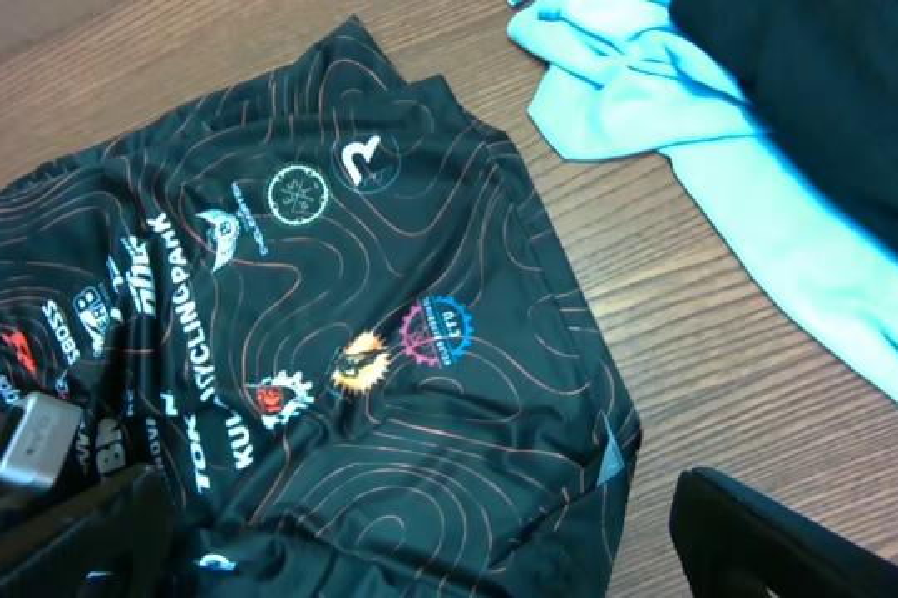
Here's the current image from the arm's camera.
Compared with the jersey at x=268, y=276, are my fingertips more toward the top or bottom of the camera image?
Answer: Bottom
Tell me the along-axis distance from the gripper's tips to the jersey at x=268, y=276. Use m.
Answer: 0.247 metres
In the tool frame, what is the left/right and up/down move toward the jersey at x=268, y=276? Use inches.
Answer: Left: 3.9 inches, down: 2.4 inches
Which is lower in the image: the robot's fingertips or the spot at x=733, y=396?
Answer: The robot's fingertips
